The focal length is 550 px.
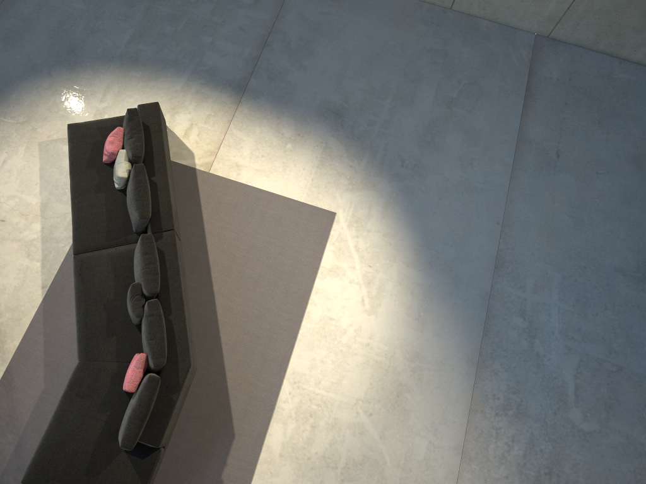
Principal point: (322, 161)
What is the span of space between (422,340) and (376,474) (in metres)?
1.36

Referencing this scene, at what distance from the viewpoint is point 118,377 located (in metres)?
5.13

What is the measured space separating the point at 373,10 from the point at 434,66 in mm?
1188

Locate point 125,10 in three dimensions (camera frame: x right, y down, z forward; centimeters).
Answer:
(-264, -202, 740)

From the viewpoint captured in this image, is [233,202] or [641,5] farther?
[641,5]

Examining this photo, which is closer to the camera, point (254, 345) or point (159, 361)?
point (159, 361)

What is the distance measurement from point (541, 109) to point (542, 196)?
124 cm

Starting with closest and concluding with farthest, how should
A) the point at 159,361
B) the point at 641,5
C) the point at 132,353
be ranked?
the point at 159,361 → the point at 132,353 → the point at 641,5

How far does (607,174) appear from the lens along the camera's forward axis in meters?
6.90

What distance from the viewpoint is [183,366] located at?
509 centimetres

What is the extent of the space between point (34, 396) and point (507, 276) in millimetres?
5068

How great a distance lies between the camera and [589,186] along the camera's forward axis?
268 inches

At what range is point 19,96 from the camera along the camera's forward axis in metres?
6.74

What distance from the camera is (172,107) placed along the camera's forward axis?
6.84 m

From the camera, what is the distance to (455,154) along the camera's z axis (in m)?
6.86

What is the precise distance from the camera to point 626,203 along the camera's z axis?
266 inches

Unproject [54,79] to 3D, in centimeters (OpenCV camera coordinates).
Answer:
(-334, -101, 688)

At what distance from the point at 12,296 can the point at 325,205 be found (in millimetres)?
3449

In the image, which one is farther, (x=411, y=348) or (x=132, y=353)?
(x=411, y=348)

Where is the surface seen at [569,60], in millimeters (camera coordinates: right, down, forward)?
(3388, -1387, 7594)

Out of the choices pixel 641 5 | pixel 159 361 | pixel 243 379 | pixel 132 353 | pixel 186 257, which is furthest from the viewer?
pixel 641 5

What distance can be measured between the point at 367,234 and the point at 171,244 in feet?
7.15

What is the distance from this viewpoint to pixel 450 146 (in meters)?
6.90
